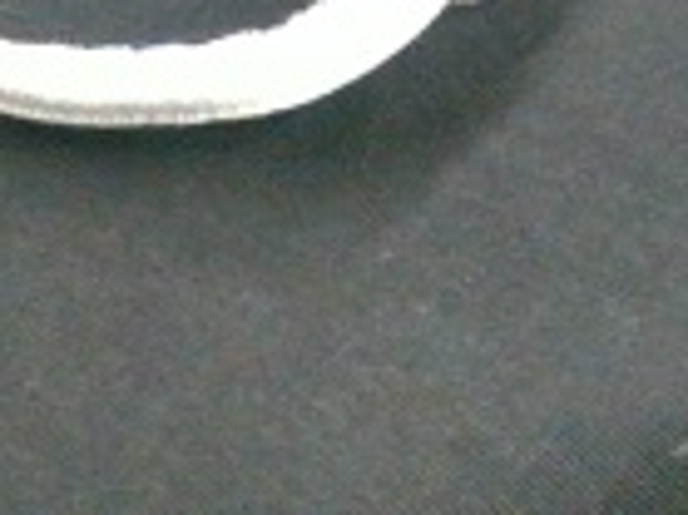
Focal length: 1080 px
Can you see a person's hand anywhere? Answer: No, there is no hand in view.
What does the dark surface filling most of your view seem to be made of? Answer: Woven fabric, by the look of it
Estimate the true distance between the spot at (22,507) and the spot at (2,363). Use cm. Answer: Close to 1.5 centimeters.
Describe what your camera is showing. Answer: A blurry close-up shows a dark grey, cloth-like surface with part of a curved white object at the top left casting a shadow.
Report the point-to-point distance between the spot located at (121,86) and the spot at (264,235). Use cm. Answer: My estimate is 2.1 centimeters.
